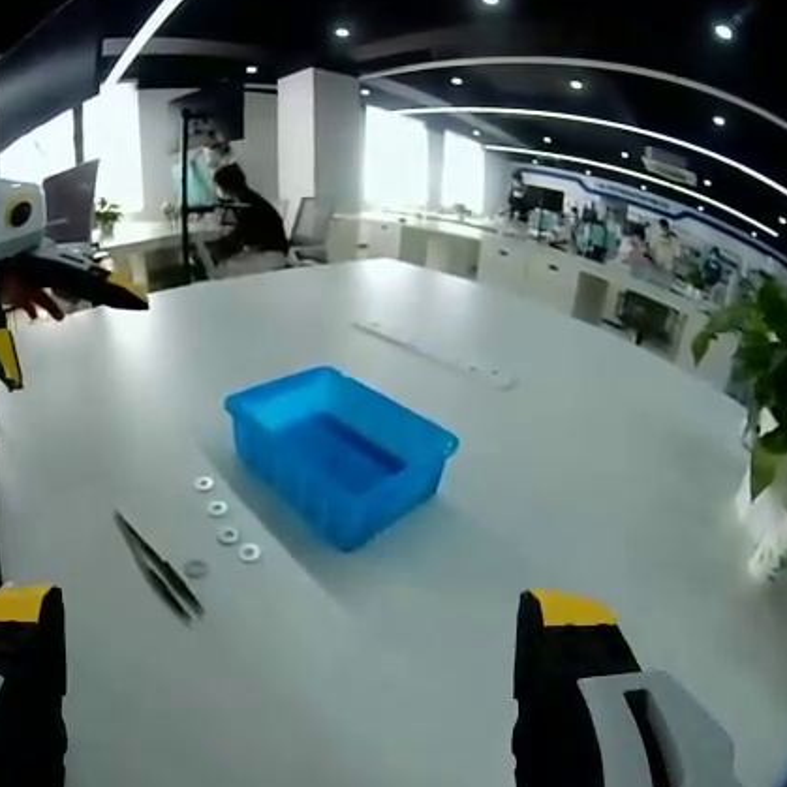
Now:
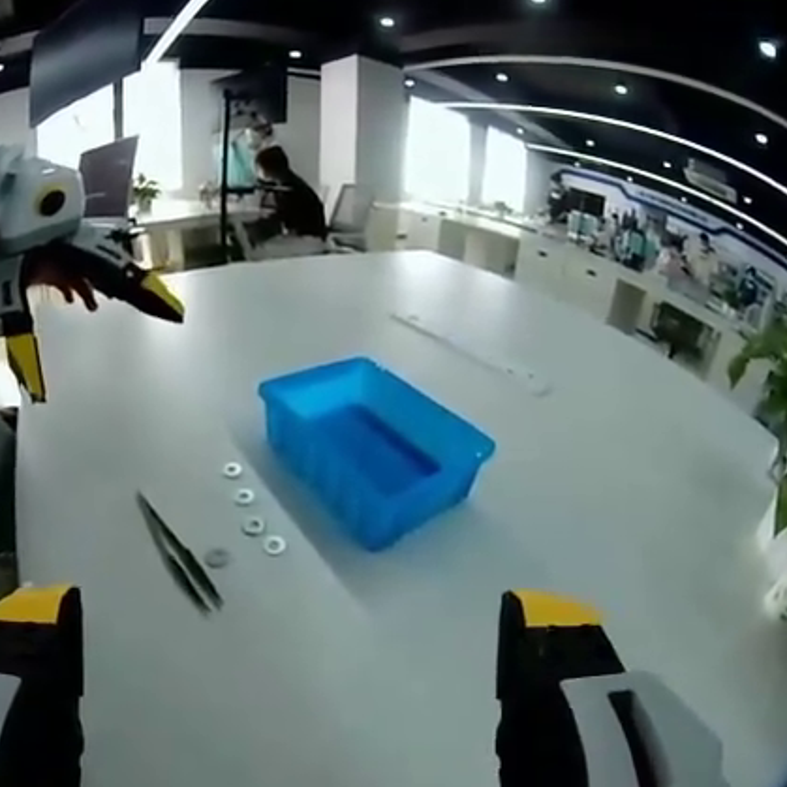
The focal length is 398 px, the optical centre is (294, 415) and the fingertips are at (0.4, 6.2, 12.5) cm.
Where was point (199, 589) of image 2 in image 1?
[180, 599]
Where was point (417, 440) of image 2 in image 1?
[384, 443]
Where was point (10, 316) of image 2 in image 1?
out of view
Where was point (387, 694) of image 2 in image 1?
[372, 688]
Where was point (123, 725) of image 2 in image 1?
[109, 732]
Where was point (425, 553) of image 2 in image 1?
[397, 550]
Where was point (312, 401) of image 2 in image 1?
[279, 411]
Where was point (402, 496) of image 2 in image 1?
[371, 496]
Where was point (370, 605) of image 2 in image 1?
[348, 604]
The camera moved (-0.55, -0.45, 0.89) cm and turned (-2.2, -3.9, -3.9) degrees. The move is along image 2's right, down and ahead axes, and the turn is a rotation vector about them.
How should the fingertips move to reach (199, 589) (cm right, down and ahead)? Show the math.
Match in image 1: (180, 599)
Lens distortion: too large to triangulate
Depth by eye ≈ 22.8 cm
Right of the camera ≈ -6.0 cm
Down from the camera ≈ 10.9 cm
From the fingertips = (right, down, depth) − fingertips = (-6.0, 10.9, 22.8) − (0.4, 6.2, 12.5) = (-6.4, 4.7, 10.3) cm
Would closing now pinch that exact spot? no
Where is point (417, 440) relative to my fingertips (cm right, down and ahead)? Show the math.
Match in image 1: (384, 443)
Lens distortion: small
With the camera's turn undone = (384, 443) rotated by (2.2, 3.9, 3.9) degrees = (411, 435)
Disparity in x = 411 − 417 = -6 px, too small to triangulate
Depth by eye ≈ 33.9 cm
Right of the camera ≈ 10.8 cm
Down from the camera ≈ 2.2 cm
From the fingertips = (right, down, depth) − fingertips = (10.8, 2.2, 33.9) − (0.4, 6.2, 12.5) = (10.4, -4.0, 21.4) cm
Would closing now pinch that exact spot? no
